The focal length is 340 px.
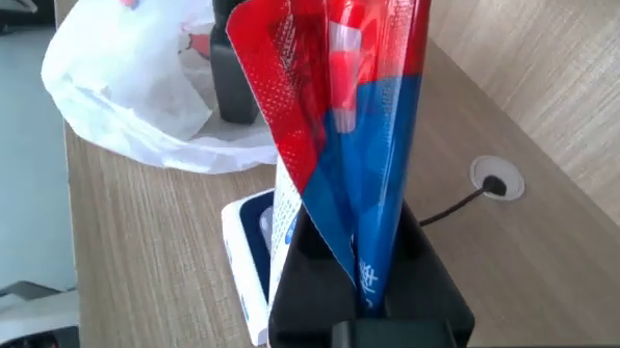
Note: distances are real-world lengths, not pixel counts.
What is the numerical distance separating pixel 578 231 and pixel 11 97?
5.600ft

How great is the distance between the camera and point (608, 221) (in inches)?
12.84

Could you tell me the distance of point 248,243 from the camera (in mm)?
233

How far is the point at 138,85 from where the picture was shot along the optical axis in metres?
0.35

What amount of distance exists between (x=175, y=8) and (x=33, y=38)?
160.2cm

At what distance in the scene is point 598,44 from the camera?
0.30m

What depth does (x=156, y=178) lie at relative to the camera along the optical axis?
32.0cm

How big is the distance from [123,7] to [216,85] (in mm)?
114

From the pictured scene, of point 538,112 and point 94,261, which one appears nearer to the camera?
point 94,261

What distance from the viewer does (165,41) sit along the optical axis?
367mm

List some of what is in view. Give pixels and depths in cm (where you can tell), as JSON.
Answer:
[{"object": "pouch", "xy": [347, 125]}, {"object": "scanner", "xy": [252, 265], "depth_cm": 22.5}]

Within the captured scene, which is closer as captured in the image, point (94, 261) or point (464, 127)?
point (94, 261)

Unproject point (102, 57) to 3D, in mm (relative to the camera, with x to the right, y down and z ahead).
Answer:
(-194, -109, 319)

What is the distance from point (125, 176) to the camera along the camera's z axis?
318 millimetres

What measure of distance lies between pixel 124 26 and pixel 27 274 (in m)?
0.94

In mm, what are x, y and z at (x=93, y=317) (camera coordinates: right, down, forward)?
(-157, 104, 247)

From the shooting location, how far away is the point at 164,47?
370mm
